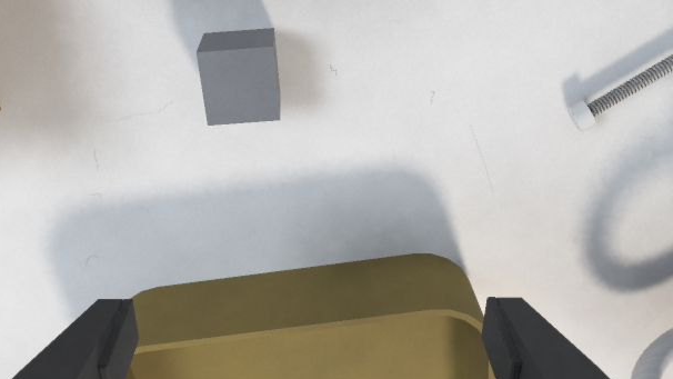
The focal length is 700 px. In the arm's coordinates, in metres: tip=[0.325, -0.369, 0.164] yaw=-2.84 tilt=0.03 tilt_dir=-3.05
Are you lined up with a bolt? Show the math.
Bolt: at (589, 111)
Where the gripper would land: (303, 173)
Error right in the image ≈ 0.090 m
Error up in the image ≈ 0.024 m
Image right, in the arm's axes = (cos(yaw), sin(yaw)) = (cos(-2.84), sin(-2.84)) = (-0.955, -0.297)
Image up, in the arm's axes = (-sin(yaw), cos(yaw)) = (0.297, -0.955)
Move = error right × image right + error up × image up = 0.090 × (-0.955, -0.297) + 0.024 × (0.297, -0.955) = (-0.079, -0.050) m
New position = tip + move = (0.325, -0.369) + (-0.079, -0.050) = (0.246, -0.419) m
Distance to move = √((-0.079)² + (-0.050)²) = 0.093 m
Lined up (within 0.02 m)? 0.093 ≥ 0.02, so no
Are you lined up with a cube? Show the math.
Cube: at (239, 77)
Where the gripper would land: (303, 173)
Error right in the image ≈ -0.018 m
Error up in the image ≈ 0.040 m
Image right, in the arm's axes = (cos(yaw), sin(yaw)) = (cos(-2.84), sin(-2.84)) = (-0.955, -0.297)
Image up, in the arm's axes = (-sin(yaw), cos(yaw)) = (0.297, -0.955)
Move = error right × image right + error up × image up = -0.018 × (-0.955, -0.297) + 0.040 × (0.297, -0.955) = (0.029, -0.033) m
New position = tip + move = (0.325, -0.369) + (0.029, -0.033) = (0.354, -0.402) m
Distance to move = √(0.029² + (-0.033)²) = 0.044 m
Lined up (within 0.02 m)? 0.044 ≥ 0.02, so no
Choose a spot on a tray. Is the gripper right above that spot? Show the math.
Tray: at (311, 376)
Where the gripper would land: (303, 173)
Error right in the image ≈ 0.002 m
Error up in the image ≈ -0.088 m
Image right, in the arm's axes = (cos(yaw), sin(yaw)) = (cos(-2.84), sin(-2.84)) = (-0.955, -0.297)
Image up, in the arm's axes = (-sin(yaw), cos(yaw)) = (0.297, -0.955)
Move = error right × image right + error up × image up = 0.002 × (-0.955, -0.297) + (-0.088) × (0.297, -0.955) = (-0.028, 0.083) m
New position = tip + move = (0.325, -0.369) + (-0.028, 0.083) = (0.297, -0.286) m
Distance to move = √((-0.028)² + 0.083²) = 0.088 m
Lined up (within 0.02 m)? 0.088 ≥ 0.02, so no
